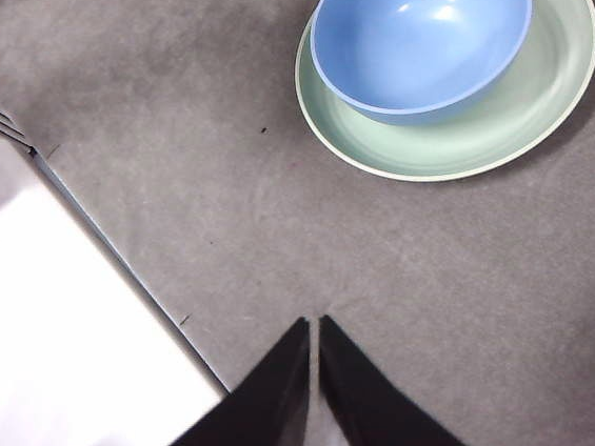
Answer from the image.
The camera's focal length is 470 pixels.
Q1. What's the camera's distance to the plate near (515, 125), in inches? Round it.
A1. Approximately 12 inches.

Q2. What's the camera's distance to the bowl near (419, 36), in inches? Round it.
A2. Approximately 14 inches.

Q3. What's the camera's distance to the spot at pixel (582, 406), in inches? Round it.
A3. Approximately 10 inches.

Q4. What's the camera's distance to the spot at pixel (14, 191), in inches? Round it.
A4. Approximately 17 inches.

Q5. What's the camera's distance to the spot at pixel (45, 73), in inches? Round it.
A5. Approximately 19 inches.

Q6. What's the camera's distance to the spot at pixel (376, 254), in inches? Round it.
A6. Approximately 12 inches.

